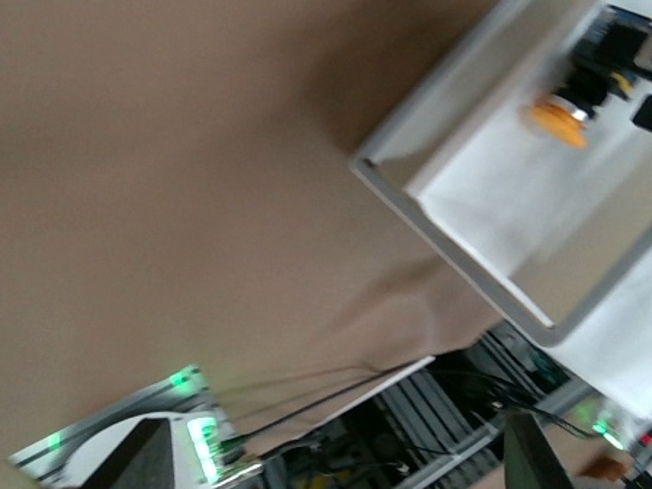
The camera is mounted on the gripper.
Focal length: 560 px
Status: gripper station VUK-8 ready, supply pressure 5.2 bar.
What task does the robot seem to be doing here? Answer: It seems to be handling or picking up parts from a bin.
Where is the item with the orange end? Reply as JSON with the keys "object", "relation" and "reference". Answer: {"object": "black item with an orange end", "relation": "in", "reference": "white container with a grey rim"}
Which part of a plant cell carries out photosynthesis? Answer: The chloroplast
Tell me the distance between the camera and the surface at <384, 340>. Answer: about 81.8 cm
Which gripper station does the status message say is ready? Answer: The station that is ready is VUK-8.
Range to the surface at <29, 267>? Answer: about 49.4 cm
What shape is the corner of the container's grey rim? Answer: The corner of the rim is rounded.
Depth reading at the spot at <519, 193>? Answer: about 42.1 cm
